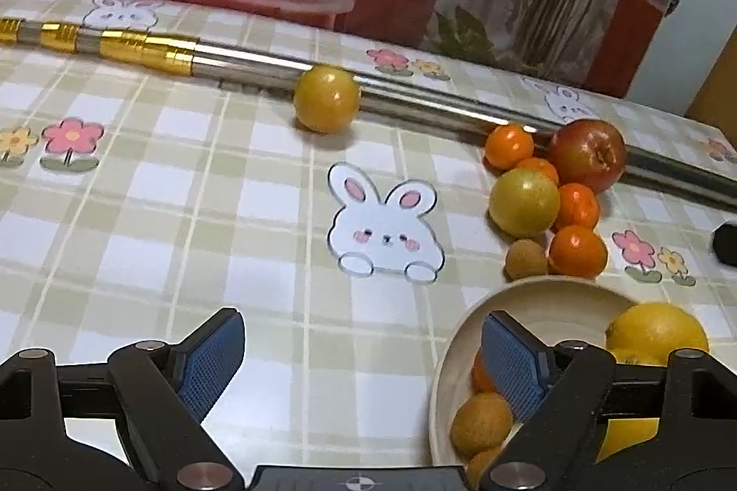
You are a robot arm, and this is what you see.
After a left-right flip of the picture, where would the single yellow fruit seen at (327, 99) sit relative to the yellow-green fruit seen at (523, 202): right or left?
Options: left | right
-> right
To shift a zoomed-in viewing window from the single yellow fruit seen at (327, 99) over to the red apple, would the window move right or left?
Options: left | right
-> right
